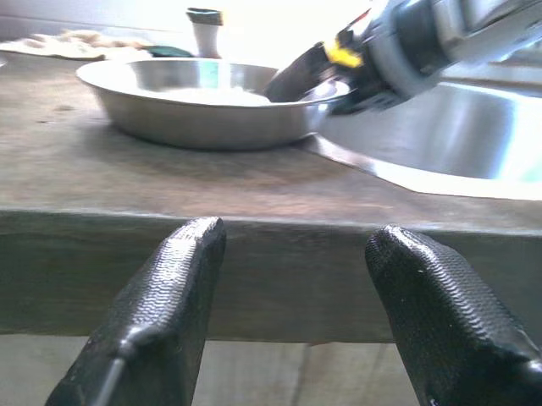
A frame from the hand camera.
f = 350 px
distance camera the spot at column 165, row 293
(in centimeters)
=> 6.2 cm
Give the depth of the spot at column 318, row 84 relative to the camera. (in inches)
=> 9.4 in
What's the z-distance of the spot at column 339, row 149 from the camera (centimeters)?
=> 23.5 cm
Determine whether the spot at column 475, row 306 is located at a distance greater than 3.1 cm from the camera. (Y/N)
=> Y
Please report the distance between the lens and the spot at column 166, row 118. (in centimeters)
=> 18.7 cm
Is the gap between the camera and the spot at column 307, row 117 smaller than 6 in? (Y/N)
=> N
